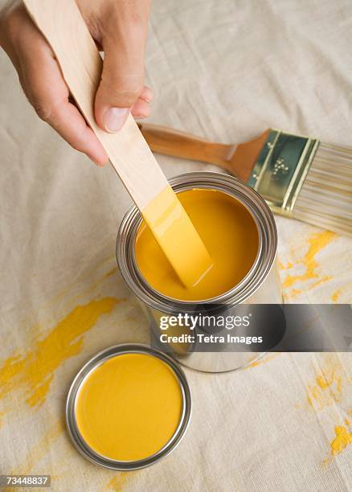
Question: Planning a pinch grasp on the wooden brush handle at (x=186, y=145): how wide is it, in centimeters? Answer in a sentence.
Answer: The wooden brush handle at (x=186, y=145) has a width of 2.1 centimeters.

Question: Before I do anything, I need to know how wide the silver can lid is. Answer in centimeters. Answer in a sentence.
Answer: To fit around the silver can lid, the fingers should spread 9.1 centimeters.

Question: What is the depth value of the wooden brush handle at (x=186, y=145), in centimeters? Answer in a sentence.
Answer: The wooden brush handle at (x=186, y=145) lies at roughly 69.4 centimeters from the camera.

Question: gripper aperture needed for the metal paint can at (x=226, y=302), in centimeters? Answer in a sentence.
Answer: A grasp on the metal paint can at (x=226, y=302) requires a jaw opening of about 11.7 centimeters.

